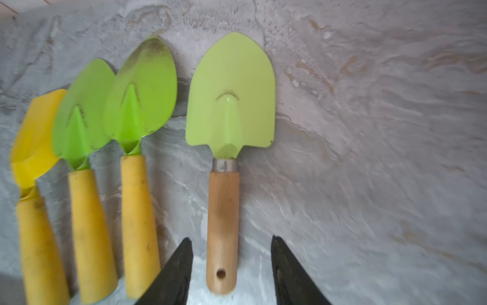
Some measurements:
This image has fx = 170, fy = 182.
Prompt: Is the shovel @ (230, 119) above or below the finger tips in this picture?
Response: above

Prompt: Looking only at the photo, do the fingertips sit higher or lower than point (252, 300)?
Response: higher

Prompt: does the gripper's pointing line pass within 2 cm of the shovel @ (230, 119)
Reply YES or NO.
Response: NO

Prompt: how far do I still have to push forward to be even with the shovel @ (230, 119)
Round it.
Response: 6 cm

